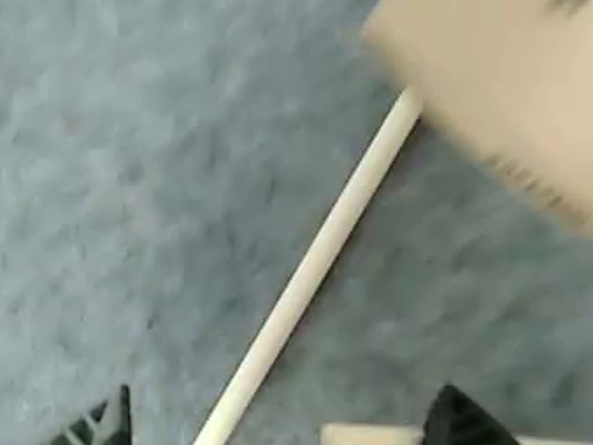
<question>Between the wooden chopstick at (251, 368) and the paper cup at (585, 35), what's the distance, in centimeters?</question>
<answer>9.0 centimeters</answer>
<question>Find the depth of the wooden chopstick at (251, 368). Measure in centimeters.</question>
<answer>16.7 centimeters</answer>
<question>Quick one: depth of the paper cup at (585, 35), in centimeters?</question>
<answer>11.2 centimeters</answer>
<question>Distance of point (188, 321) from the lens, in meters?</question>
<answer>0.173 meters</answer>
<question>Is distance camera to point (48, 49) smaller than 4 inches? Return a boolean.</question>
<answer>false</answer>
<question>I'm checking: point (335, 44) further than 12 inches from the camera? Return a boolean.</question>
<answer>false</answer>
